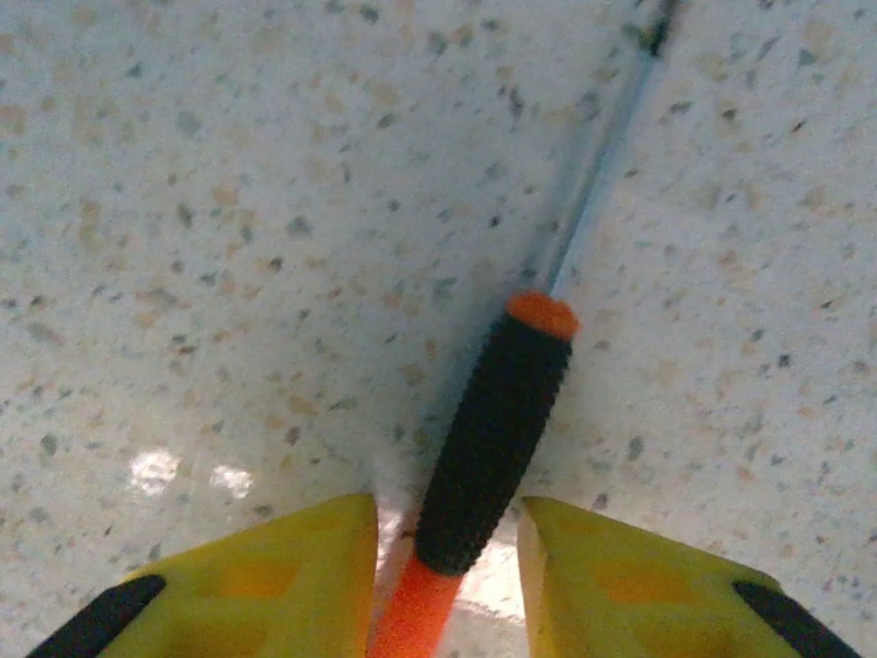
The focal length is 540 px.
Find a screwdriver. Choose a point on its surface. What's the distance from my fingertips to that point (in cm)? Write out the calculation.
Where the fingertips would meet: at (445, 524), depth ≈ 9.3 cm
Screwdriver: at (503, 411), depth ≈ 7.9 cm
Ahead = object depth - fingertip depth = 7.9 - 9.3 = -1.4 cm
Right of the fingertips ≈ 0.8 cm
Down from the fingertips ≈ -2.2 cm
Distance = √(ahead² + right² + down²) = √((-1.4)² + 0.8² + (-2.2)²) = 2.7 cm
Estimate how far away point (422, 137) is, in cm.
7.7
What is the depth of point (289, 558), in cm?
7.0
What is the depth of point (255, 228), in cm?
7.9
